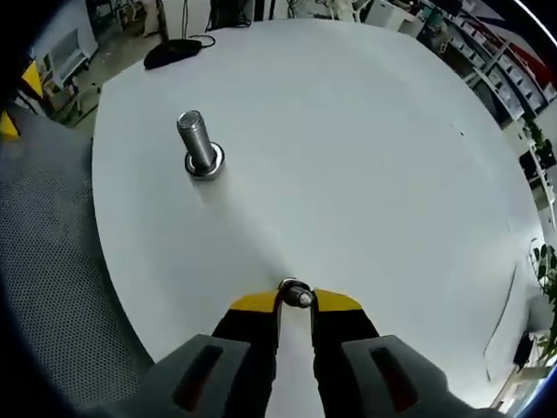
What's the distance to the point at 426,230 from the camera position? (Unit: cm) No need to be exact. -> 17
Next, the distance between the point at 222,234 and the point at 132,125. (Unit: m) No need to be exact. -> 0.19
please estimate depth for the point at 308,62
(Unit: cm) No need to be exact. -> 25
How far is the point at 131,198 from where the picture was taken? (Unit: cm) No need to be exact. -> 16
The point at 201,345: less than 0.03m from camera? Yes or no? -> no
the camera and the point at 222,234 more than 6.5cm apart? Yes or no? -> yes
